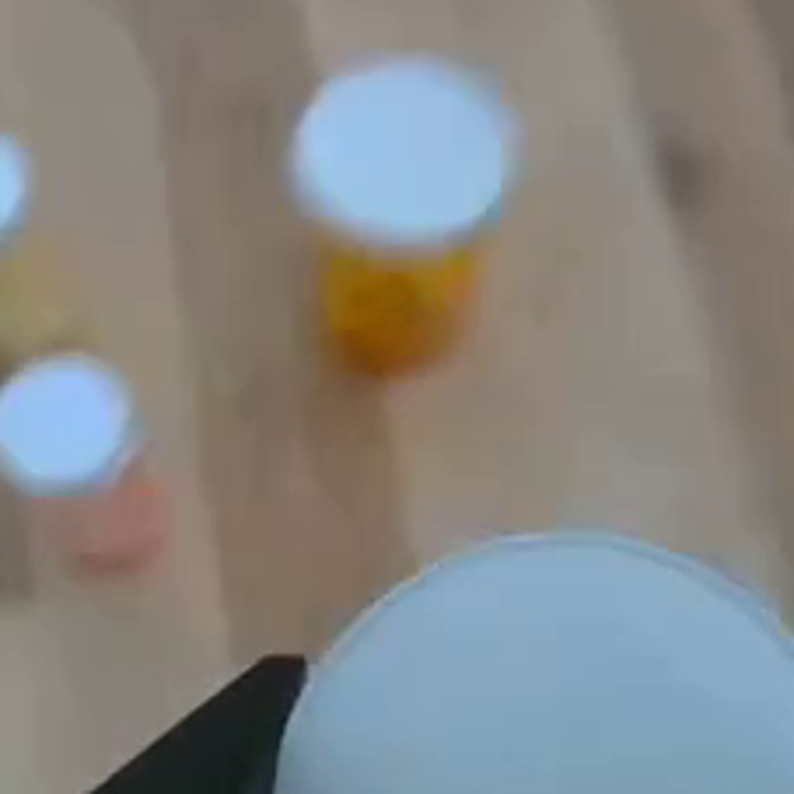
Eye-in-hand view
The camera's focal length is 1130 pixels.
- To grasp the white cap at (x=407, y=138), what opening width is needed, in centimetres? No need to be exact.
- Around 5 centimetres.
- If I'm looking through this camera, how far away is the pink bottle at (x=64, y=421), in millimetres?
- Around 213 millimetres.
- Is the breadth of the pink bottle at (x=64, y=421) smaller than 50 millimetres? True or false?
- True.
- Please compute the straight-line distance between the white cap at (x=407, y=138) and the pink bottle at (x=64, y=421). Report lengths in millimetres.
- Around 91 millimetres.
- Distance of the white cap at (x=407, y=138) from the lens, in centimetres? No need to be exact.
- Around 23 centimetres.
